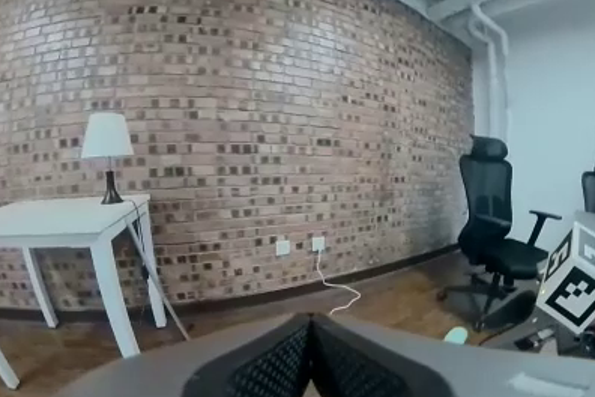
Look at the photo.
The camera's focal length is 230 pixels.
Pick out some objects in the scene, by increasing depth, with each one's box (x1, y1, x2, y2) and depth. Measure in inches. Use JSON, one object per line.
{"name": "white table lamp", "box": [81, 113, 134, 205], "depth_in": 26.9}
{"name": "black office chair", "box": [439, 137, 560, 331], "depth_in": 52.3}

